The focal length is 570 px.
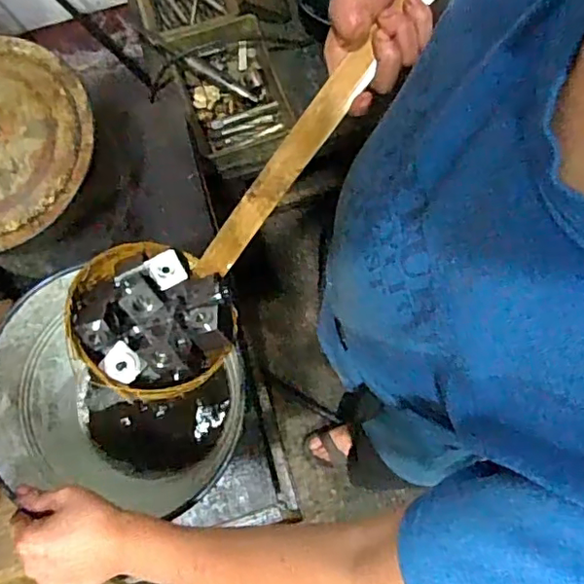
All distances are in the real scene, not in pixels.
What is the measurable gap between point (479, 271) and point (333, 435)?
3.723 ft

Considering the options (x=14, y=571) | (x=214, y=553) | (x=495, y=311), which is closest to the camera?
(x=495, y=311)

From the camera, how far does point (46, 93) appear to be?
2.095 feet

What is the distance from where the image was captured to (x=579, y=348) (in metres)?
0.236

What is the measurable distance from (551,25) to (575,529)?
0.658ft

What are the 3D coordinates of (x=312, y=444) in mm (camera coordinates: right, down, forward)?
(50, 365, 1356)

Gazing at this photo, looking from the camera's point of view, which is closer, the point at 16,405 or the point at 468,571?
the point at 468,571

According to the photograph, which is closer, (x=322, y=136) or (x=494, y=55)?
(x=494, y=55)

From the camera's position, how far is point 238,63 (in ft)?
3.538

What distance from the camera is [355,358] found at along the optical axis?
0.545 m

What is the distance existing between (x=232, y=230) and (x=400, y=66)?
188 millimetres

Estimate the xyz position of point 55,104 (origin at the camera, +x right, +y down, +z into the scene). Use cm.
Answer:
(-26.4, -20.9, 63.6)

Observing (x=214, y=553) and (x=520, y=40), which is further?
(x=214, y=553)

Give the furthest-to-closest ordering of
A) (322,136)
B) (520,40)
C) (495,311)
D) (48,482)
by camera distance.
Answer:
(48,482), (322,136), (495,311), (520,40)

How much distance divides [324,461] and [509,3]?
1.217m

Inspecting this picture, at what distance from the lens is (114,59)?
1.606 metres

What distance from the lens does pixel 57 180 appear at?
2.018 ft

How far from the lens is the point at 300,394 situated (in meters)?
1.391

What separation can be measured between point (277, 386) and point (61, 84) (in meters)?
0.903

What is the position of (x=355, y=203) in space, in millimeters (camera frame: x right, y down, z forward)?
(46, -63, 412)

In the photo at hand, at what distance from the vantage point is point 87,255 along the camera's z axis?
778 millimetres

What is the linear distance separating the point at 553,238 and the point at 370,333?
24.2 cm

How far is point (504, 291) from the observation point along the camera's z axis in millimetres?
268
